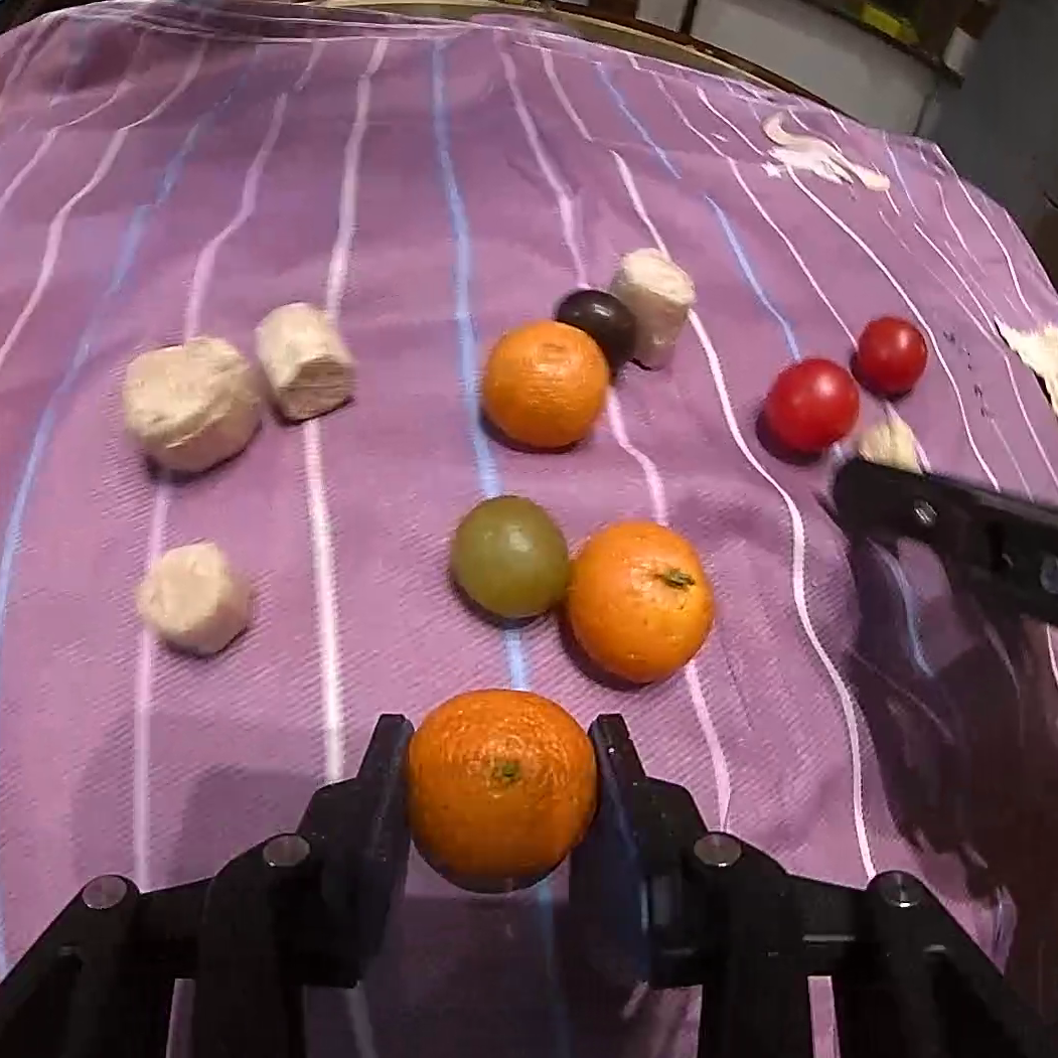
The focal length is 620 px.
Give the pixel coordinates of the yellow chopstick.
I don't see any yellow chopstick in this image.

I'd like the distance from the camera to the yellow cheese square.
There isn't a yellow cheese square in this view.

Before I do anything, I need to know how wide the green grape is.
27 millimeters

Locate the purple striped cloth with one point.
(405, 196)

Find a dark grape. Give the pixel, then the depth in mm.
(598, 324), 168 millimeters

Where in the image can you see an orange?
(502, 787)

